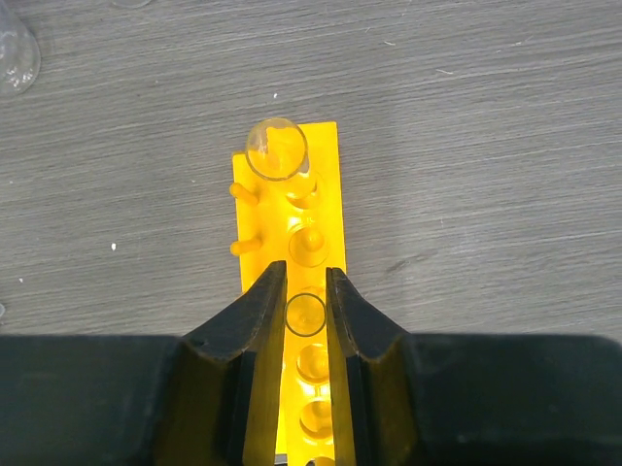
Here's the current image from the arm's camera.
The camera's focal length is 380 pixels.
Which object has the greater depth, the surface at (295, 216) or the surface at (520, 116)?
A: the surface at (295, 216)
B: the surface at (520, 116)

B

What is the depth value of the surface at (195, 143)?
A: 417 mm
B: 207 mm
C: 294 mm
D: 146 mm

C

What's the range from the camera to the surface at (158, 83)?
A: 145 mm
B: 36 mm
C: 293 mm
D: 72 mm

C

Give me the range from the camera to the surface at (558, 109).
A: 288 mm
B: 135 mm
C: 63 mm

A

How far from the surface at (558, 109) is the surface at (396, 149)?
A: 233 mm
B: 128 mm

B

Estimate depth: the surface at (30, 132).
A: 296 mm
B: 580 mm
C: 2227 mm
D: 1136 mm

A

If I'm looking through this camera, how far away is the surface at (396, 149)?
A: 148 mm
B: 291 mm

B

